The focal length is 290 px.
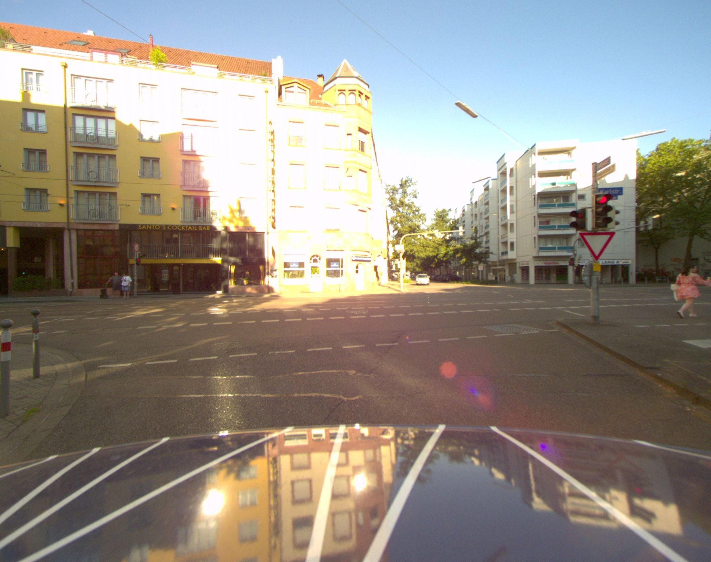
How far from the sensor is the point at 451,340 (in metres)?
7.02

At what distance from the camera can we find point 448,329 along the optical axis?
27.3 ft

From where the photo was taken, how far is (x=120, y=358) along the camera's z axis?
227 inches

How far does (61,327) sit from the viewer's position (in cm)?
888

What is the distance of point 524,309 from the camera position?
12558mm

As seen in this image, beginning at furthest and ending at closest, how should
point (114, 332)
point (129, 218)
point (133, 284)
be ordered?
point (129, 218) → point (133, 284) → point (114, 332)

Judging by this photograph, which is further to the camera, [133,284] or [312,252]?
[312,252]

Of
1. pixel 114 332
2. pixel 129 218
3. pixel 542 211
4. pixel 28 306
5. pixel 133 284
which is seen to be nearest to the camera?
pixel 114 332

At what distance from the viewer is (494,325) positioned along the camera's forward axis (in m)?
8.66

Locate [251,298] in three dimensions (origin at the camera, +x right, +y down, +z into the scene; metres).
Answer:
(-7.34, 1.20, 20.29)

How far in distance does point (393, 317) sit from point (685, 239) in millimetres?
59468

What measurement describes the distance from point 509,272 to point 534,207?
1247 centimetres

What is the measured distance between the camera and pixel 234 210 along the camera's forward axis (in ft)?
74.4

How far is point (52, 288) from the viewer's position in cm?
2130

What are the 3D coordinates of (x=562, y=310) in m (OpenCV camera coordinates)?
(8.24, 1.17, 12.15)

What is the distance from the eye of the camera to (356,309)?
42.1 feet

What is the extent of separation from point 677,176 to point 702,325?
4315cm

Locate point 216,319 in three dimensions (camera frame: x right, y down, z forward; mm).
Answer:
(-4894, 1353, 10124)

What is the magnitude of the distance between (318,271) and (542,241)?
32.4 meters

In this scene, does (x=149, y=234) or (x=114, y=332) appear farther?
(x=149, y=234)

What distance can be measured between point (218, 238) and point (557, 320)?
22312 mm

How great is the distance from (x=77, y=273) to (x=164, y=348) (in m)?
21.1

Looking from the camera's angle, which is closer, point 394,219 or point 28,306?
point 28,306
